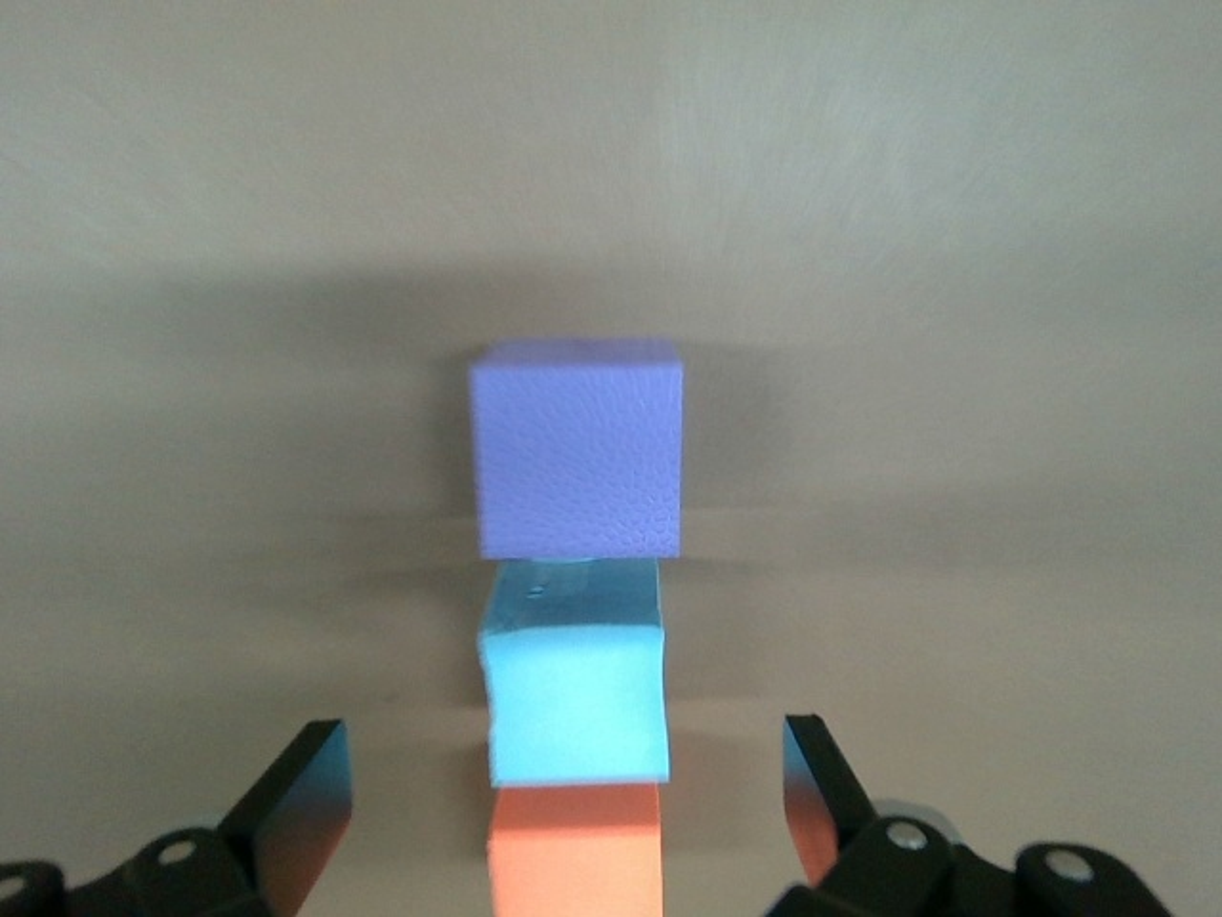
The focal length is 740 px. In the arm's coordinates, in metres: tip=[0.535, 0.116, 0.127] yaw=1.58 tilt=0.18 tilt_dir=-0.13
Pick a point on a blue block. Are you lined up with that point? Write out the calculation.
Blue block: pixel (569, 635)
Where the gripper would land: (579, 625)
Offset right in the image ~ -0.003 m
Offset up in the image ~ -0.002 m
Image right, in the arm's axes = (cos(yaw), sin(yaw)) = (cos(1.58), sin(1.58)) = (-0.009, 1.000)
Image up, in the arm's axes = (-sin(yaw), cos(yaw)) = (-1.000, -0.009)
Move = offset right * image right + offset up * image up = -0.003 * (-0.009, 1.000) + (-0.002) * (-1.000, -0.009) = (0.002, -0.003) m
New position = tip + move = (0.535, 0.116) + (0.002, -0.003) = (0.537, 0.113) m
Distance to move = sqrt(0.002**2 + (-0.003)**2) = 0.004 m
Lined up (within 0.02 m)? 0.004 < 0.02, so yes
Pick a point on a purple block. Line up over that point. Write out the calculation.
Purple block: pixel (575, 419)
Where the gripper would land: (579, 625)
Offset right in the image ~ -0.001 m
Offset up in the image ~ 0.055 m
Image right, in the arm's axes = (cos(yaw), sin(yaw)) = (cos(1.58), sin(1.58)) = (-0.009, 1.000)
Image up, in the arm's axes = (-sin(yaw), cos(yaw)) = (-1.000, -0.009)
Move = offset right * image right + offset up * image up = -0.001 * (-0.009, 1.000) + 0.055 * (-1.000, -0.009) = (-0.055, -0.001) m
New position = tip + move = (0.535, 0.116) + (-0.055, -0.001) = (0.480, 0.115) m
Distance to move = sqrt((-0.055)**2 + (-0.001)**2) = 0.055 m
Lined up before the move (within 0.02 m)? 0.055 >= 0.02, so no
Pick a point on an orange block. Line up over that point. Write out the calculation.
Orange block: pixel (569, 849)
Where the gripper would land: (579, 625)
Offset right in the image ~ -0.008 m
Offset up in the image ~ -0.106 m
Image right, in the arm's axes = (cos(yaw), sin(yaw)) = (cos(1.58), sin(1.58)) = (-0.009, 1.000)
Image up, in the arm's axes = (-sin(yaw), cos(yaw)) = (-1.000, -0.009)
Move = offset right * image right + offset up * image up = -0.008 * (-0.009, 1.000) + (-0.106) * (-1.000, -0.009) = (0.106, -0.007) m
New position = tip + move = (0.535, 0.116) + (0.106, -0.007) = (0.641, 0.109) m
Distance to move = sqrt(0.106**2 + (-0.007)**2) = 0.106 m
Lined up before the move (within 0.02 m)? 0.106 >= 0.02, so no
